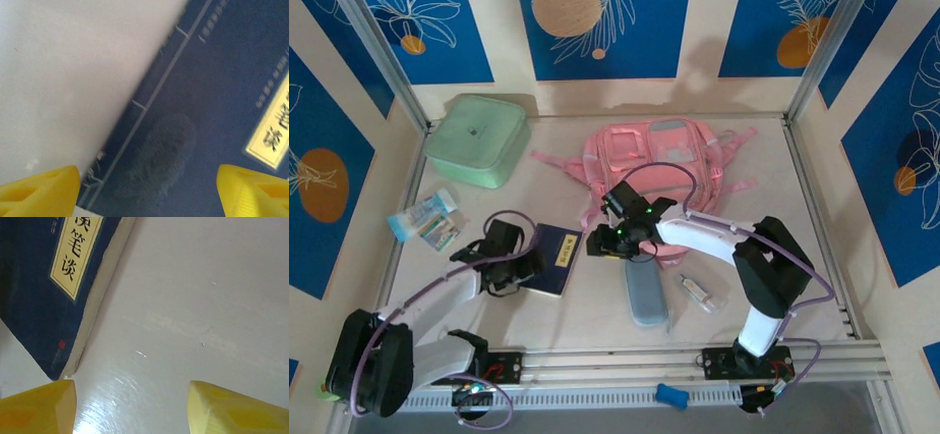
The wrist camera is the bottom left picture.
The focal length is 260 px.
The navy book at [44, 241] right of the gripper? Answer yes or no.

No

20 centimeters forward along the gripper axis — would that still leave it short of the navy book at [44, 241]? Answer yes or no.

No

